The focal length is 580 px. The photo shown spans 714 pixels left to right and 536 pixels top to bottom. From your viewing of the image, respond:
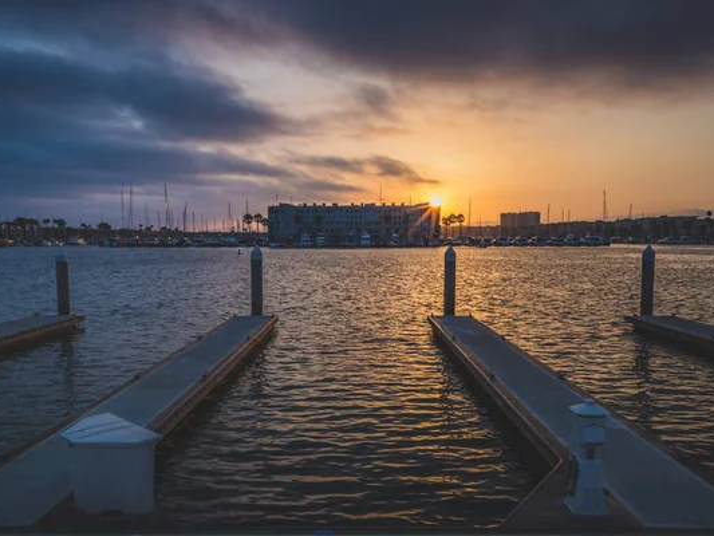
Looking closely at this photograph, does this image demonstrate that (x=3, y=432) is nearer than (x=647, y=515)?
No

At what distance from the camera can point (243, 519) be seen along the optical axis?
7.49 metres

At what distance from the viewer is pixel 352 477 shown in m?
8.88

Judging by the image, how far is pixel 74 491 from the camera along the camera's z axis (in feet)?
20.7

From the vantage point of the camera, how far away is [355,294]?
128ft

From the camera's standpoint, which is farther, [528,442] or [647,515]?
[528,442]

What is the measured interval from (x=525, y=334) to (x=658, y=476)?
51.1ft

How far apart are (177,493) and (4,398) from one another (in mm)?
7697

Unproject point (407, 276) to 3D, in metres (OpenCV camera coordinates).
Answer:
(5.14, 0.90, 58.40)

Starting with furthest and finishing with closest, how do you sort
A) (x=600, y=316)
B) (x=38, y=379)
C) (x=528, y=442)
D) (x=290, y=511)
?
(x=600, y=316) → (x=38, y=379) → (x=528, y=442) → (x=290, y=511)

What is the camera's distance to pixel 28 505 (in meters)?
6.50

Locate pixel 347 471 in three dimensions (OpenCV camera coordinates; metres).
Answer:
(-0.15, 3.22, 9.15)

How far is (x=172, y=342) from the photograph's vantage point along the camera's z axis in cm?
2087

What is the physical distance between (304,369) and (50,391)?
21.4ft

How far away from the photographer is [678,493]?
6.84 m

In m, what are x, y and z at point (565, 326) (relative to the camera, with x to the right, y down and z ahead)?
(8.88, 2.49, 24.63)

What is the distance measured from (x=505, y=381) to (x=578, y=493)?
660cm

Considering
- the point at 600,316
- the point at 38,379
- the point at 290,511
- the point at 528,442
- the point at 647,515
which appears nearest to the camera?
the point at 647,515

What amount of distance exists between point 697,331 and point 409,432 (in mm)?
13910

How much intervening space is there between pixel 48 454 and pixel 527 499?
21.4 ft

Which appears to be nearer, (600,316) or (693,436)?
(693,436)

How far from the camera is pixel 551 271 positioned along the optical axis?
220 feet

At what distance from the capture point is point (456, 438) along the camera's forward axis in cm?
1077
